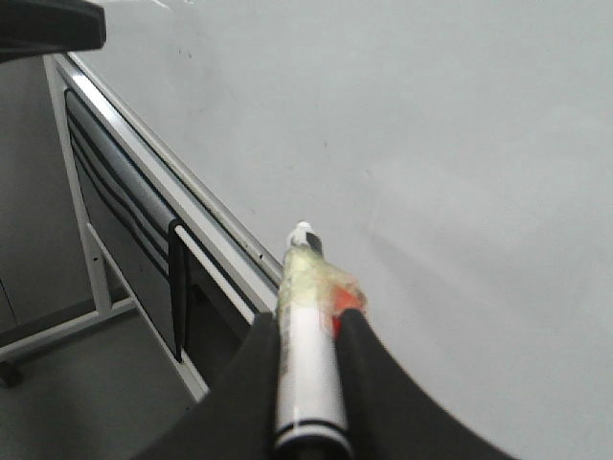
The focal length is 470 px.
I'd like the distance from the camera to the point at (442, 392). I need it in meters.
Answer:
0.276 meters, roughly.
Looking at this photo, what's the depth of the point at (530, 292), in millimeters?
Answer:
Close to 210 millimeters.
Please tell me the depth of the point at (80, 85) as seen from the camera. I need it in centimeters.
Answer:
Maybe 69.1 centimeters.
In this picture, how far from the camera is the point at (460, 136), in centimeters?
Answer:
About 21.4 centimeters from the camera.
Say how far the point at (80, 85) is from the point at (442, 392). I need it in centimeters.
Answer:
It comes to 65.5 centimeters.
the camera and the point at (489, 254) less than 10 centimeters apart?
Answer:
No
